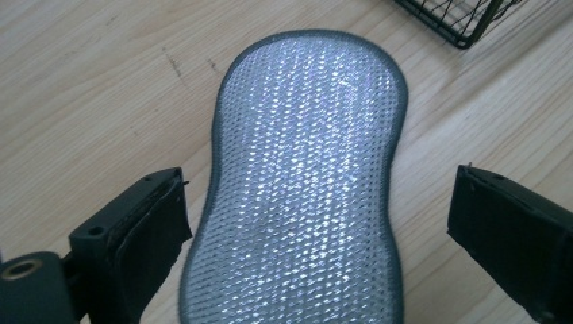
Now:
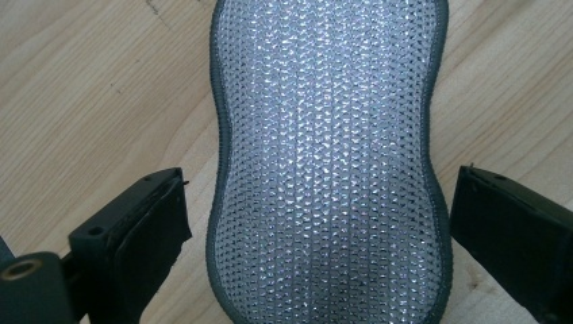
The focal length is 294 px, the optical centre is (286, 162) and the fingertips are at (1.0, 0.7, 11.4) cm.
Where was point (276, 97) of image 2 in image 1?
[260, 148]
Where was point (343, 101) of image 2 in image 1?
[315, 157]
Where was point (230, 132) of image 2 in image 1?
[219, 175]
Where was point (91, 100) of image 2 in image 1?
[111, 137]
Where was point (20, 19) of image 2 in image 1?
[74, 71]
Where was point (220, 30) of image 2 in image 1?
[226, 92]
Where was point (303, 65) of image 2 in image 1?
[285, 125]
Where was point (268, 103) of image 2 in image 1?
[253, 152]
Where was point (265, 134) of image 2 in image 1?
[247, 177]
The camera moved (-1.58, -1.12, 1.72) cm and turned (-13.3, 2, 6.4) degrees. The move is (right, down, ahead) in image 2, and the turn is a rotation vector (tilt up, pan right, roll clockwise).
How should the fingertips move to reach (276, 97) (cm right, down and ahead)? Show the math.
Same point in image 1: (260, 148)
Lens distortion: small
With the camera's turn undone = (260, 148) rotated by (13.3, -2, -6.4) degrees = (243, 81)
Shift in x = 243 − 276 = -33 px
Pixels from centre = 243 − 286 = -43 px
Depth = (focal length × move right − pixels from centre × move ahead) / shift = (294 × (-1.58) − (-43) × 1.72) / (-33) = (-464.52 − (-73.96)) / (-33) = -390.56 / (-33) = 11.8 cm
Right of the camera = (x − centre x) × depth / focal length = (276 − 286) × 11.8 / 294 = -0.4 cm
Down from the camera = (y − centre y) × depth / focal length = (97 − 162) × 11.8 / 294 = -2.6 cm
Offset = (right, down, depth) − fingertips = (-0.4, -2.6, 11.8) − (1.0, 0.7, 11.4) = (-1.4, -3.3, 0.4) cm
If I closed now, would that point be between the fingertips? no
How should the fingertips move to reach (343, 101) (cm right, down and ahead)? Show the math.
Same point in image 1: (315, 157)
Lens distortion: small
With the camera's turn undone = (315, 157) rotated by (13.3, -2, -6.4) degrees = (301, 85)
Shift in x = 301 − 343 = -42 px
Pixels from centre = 301 − 286 = 15 px
Depth = (focal length × move right − pixels from centre × move ahead) / shift = (294 × (-1.58) − 15 × 1.72) / (-42) = (-464.52 − 25.8) / (-42) = -490.32 / (-42) = 11.7 cm
Right of the camera = (x − centre x) × depth / focal length = (343 − 286) × 11.7 / 294 = 2.3 cm
Down from the camera = (y − centre y) × depth / focal length = (101 − 162) × 11.7 / 294 = -2.4 cm
Offset = (right, down, depth) − fingertips = (2.3, -2.4, 11.7) − (1.0, 0.7, 11.4) = (1.3, -3.1, 0.3) cm
If I closed now, would that point be between the fingertips? no
